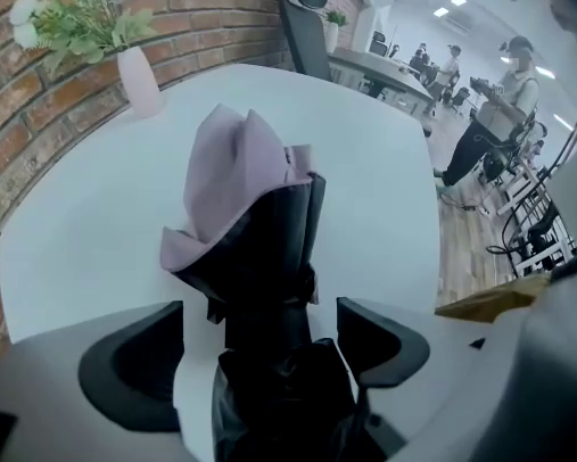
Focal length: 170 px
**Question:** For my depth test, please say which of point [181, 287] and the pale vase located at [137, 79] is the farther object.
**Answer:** pale vase located at [137, 79]

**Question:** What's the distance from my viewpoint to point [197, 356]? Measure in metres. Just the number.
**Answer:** 0.094

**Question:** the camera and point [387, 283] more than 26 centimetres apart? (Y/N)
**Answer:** N

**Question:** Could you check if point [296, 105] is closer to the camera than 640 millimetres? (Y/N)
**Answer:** Y

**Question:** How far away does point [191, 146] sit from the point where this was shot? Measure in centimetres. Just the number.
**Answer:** 19.3

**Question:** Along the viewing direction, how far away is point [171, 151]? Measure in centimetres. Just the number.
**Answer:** 18.4

